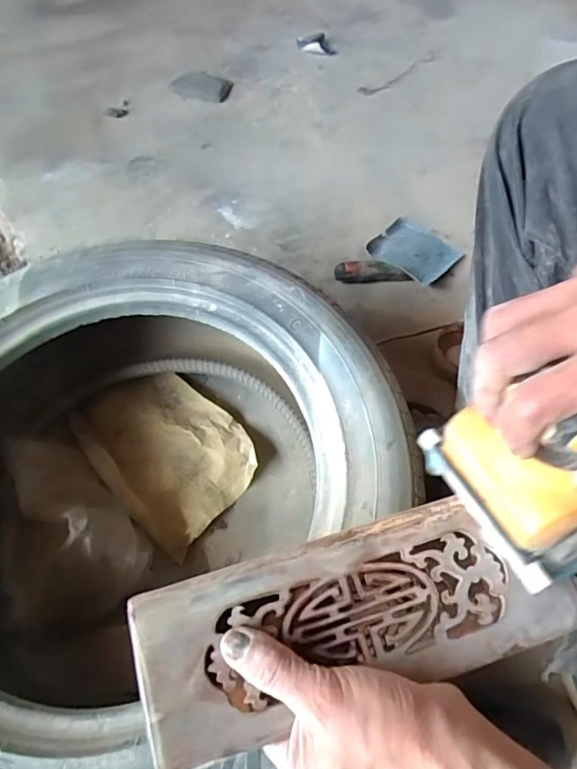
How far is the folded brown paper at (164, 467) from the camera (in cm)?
70.1
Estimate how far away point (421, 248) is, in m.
0.852
